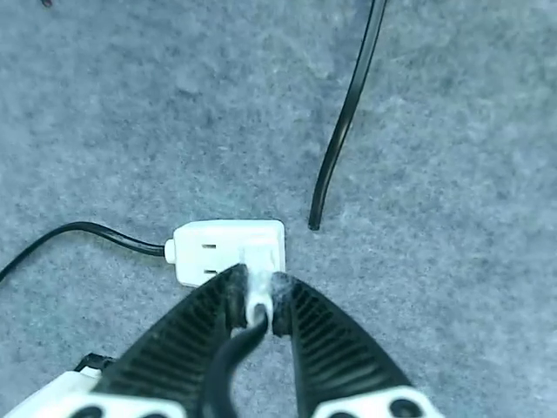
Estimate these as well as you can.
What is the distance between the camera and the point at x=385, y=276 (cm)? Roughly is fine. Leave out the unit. 18
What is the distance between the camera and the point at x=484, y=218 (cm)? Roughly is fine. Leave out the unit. 17
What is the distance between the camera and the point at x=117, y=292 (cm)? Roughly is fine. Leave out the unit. 21
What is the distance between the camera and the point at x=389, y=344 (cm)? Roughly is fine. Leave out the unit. 19
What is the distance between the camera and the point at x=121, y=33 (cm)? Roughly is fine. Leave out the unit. 18
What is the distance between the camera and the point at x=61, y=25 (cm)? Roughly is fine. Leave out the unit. 18
